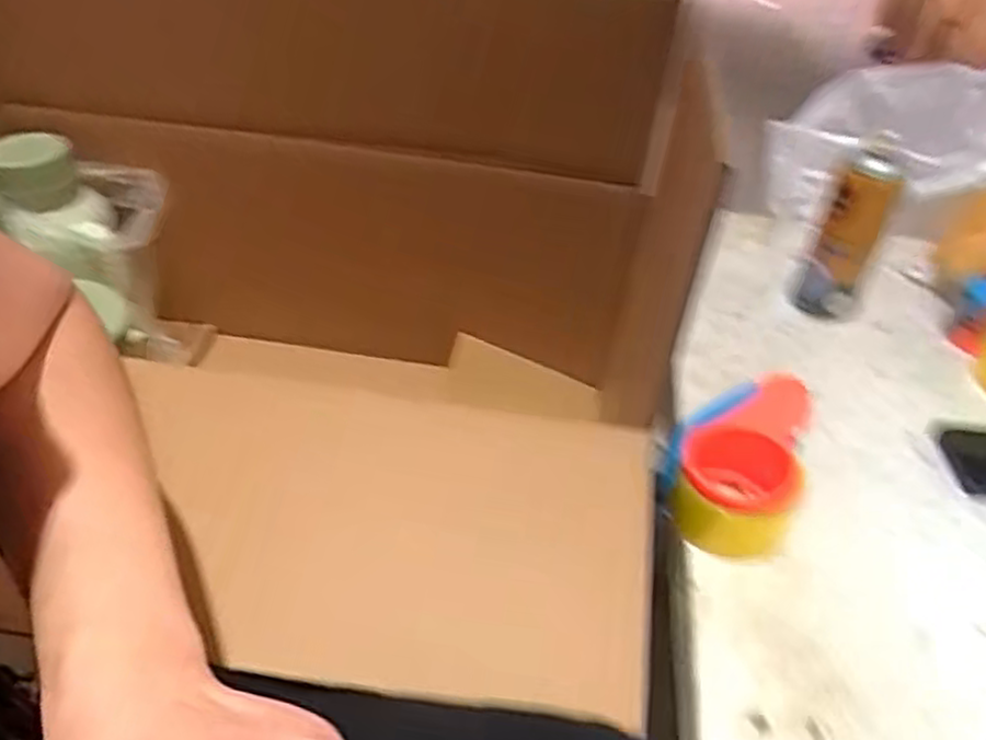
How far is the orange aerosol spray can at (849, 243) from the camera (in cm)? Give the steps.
Edge pixels: (884, 152), (813, 315)
Actual size ≈ 17.4 cm
Size in the image = sqrt((884 - 813)^2 + (315 - 152)^2) = 178 px
Focal length ≈ 780 px
Depth = focal length * actual size / size in the image = 780 * 17.4 / 178 = 76.2 cm
